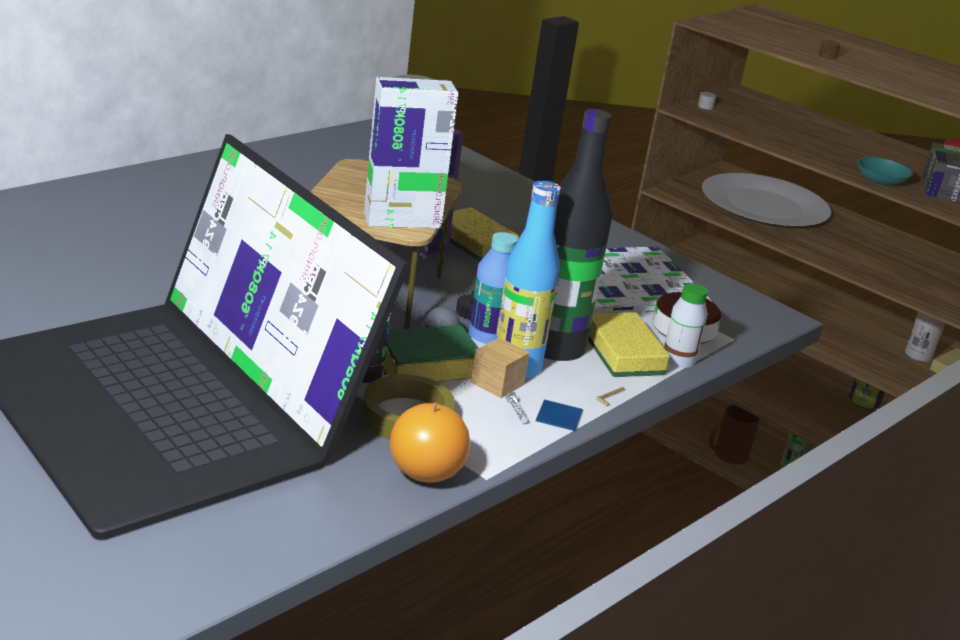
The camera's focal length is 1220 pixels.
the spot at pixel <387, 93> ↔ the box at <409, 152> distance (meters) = 0.08
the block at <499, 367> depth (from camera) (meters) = 1.37
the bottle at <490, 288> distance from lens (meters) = 1.46
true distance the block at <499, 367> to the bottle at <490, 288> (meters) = 0.12
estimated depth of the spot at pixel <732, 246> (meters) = 2.76
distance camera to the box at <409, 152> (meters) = 1.39
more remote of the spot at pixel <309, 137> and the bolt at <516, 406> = spot at pixel <309, 137>
